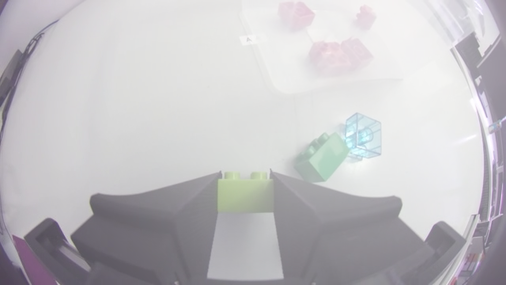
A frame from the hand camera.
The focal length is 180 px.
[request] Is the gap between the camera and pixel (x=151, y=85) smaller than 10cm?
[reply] no
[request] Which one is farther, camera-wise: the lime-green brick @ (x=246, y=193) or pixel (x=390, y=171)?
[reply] pixel (x=390, y=171)
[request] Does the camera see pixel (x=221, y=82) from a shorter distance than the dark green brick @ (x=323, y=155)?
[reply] no
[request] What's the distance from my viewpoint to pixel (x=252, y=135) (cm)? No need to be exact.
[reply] 14
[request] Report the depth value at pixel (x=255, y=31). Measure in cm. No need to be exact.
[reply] 18
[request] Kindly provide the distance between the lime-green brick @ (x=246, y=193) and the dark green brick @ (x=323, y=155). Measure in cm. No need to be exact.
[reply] 6
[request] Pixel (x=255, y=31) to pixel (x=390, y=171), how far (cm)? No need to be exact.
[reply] 21
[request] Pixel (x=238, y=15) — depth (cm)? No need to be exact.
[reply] 19
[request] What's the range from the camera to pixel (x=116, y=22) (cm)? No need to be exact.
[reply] 19
